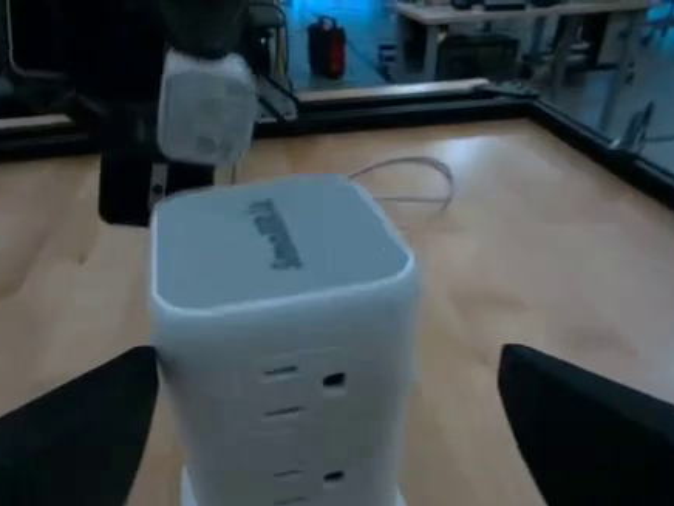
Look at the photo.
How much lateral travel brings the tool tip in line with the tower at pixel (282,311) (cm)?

left by 1

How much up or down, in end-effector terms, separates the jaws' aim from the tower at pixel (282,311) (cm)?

up by 2

